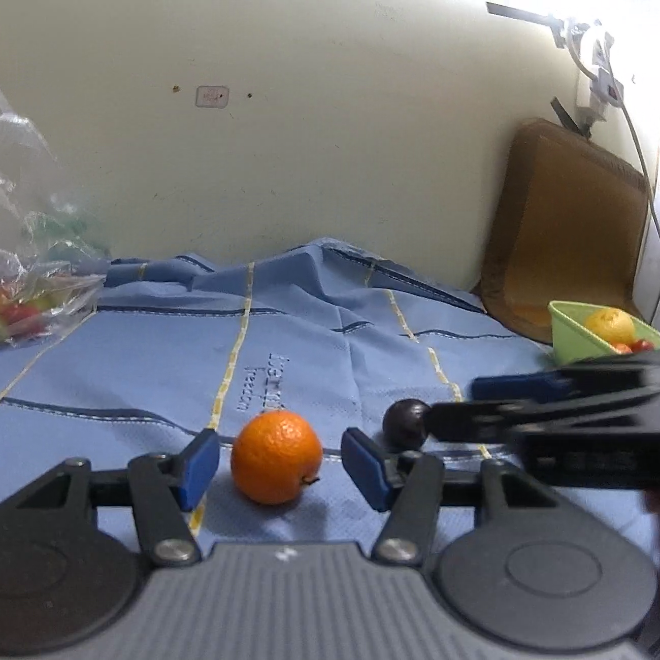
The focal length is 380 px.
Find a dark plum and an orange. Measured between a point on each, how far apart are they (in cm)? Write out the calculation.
Dark plum: at (405, 424), depth: about 18.8 cm
Orange: at (275, 457), depth: about 14.7 cm
Offset in the image plane: about 6.6 cm
Depth offset = 18.8 - 14.7 = 4.1 cm
Total distance = sqrt(offset in the image plane^2 + depth offset^2) = sqrt(6.6^2 + 4.1^2) = 7.8 cm
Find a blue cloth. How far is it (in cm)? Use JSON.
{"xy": [125, 366], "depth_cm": 25.3}
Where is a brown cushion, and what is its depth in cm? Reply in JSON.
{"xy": [566, 229], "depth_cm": 40.5}
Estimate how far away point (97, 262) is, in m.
0.343
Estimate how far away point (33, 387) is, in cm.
21.9
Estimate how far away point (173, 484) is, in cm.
8.8
